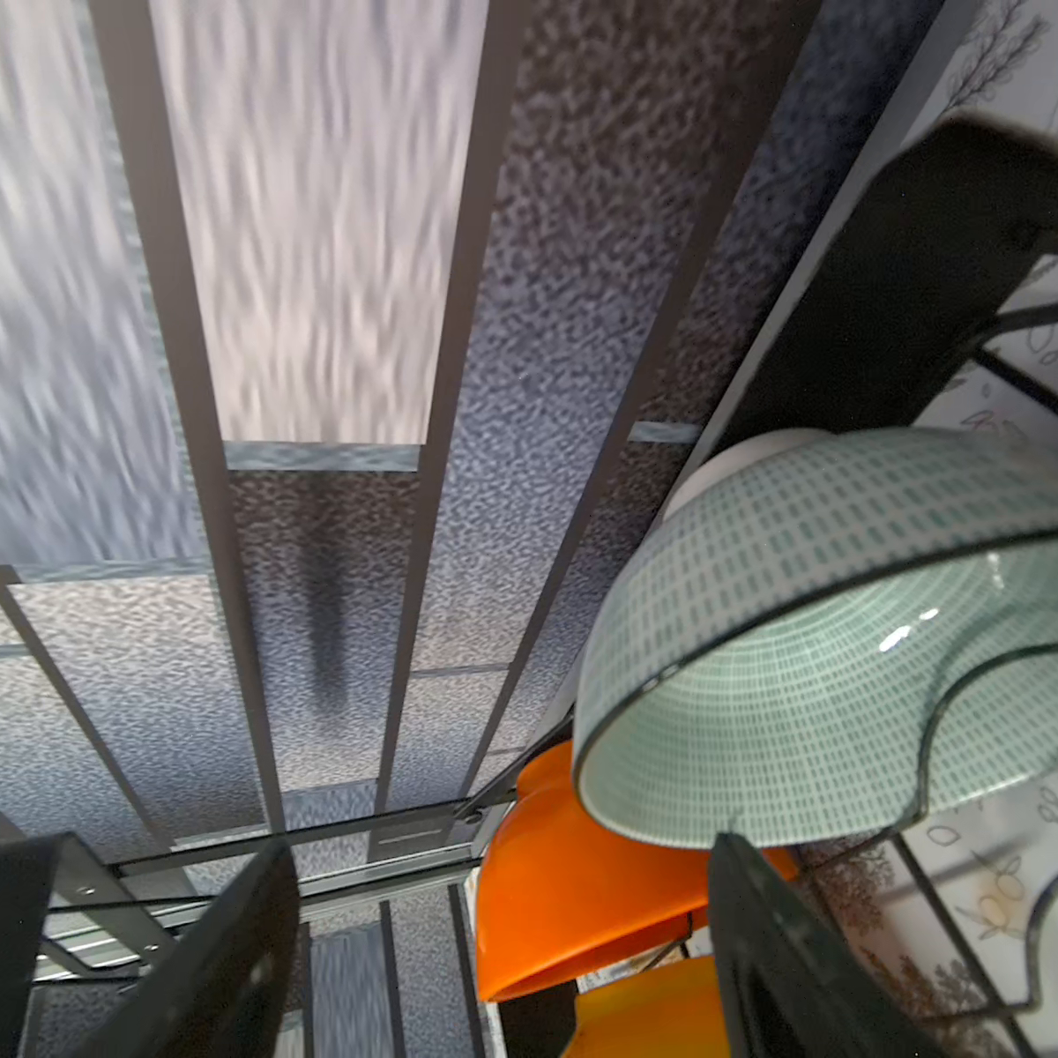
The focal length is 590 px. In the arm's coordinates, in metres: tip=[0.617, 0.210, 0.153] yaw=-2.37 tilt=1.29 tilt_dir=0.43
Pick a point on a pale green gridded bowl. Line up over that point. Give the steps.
Pale green gridded bowl: pixel (834, 642)
Where the gripper would land: (1039, 762)
Offset right in the image: about -0.040 m
Offset up in the image: about 0.015 m
Image right, in the arm's axes = (cos(yaw), sin(yaw)) = (cos(-2.37), sin(-2.37)) = (-0.717, -0.697)
Image up, in the arm's axes = (-sin(yaw), cos(yaw)) = (0.697, -0.717)
Move = offset right * image right + offset up * image up = -0.040 * (-0.717, -0.697) + 0.015 * (0.697, -0.717) = (0.039, 0.017) m
New position = tip + move = (0.617, 0.210) + (0.039, 0.017) = (0.656, 0.227) m
Length of the move = sqrt(0.039^2 + 0.017^2) = 0.043 m
Lined up to begin with (within 0.02 m)? 0.043 >= 0.02, so no
